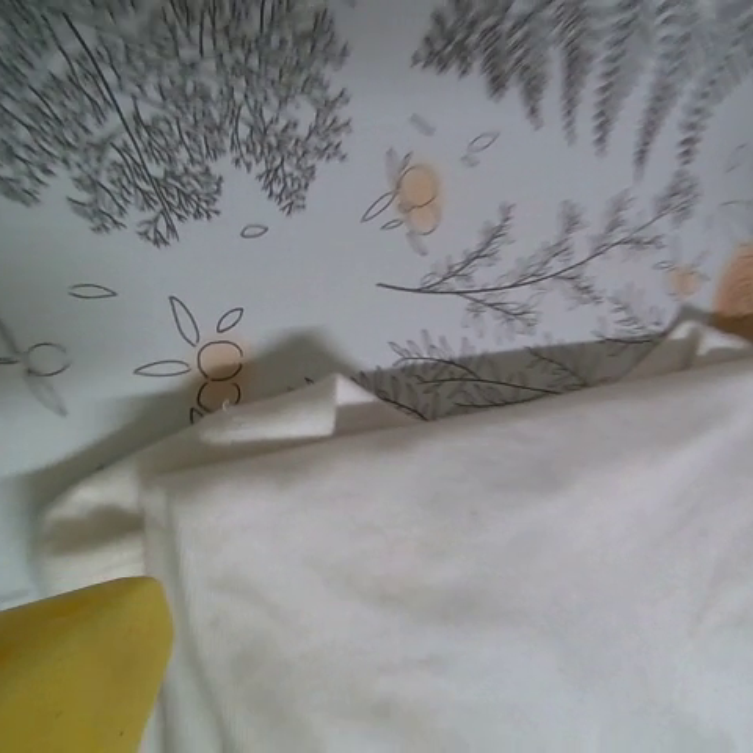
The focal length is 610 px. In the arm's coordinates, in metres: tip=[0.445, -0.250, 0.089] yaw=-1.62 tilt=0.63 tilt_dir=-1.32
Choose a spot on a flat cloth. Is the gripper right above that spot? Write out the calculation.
Flat cloth: at (487, 534)
Going straight down, the gripper lands at: (327, 476)
Gap right in the image ~ 0.041 m
Gap up in the image ~ -0.026 m
Image right, in the arm's axes = (cos(yaw), sin(yaw)) = (cos(-1.62), sin(-1.62)) = (-0.049, -0.999)
Image up, in the arm's axes = (-sin(yaw), cos(yaw)) = (0.999, -0.049)
Move = gap right * image right + gap up * image up = 0.041 * (-0.049, -0.999) + (-0.026) * (0.999, -0.049) = (-0.028, -0.040) m
Goal = tip + move = (0.445, -0.250) + (-0.028, -0.040) = (0.417, -0.290) m
Distance to move = sqrt((-0.028)**2 + (-0.040)**2) = 0.049 m
Lined up (within 0.02 m)? 0.049 >= 0.02, so no
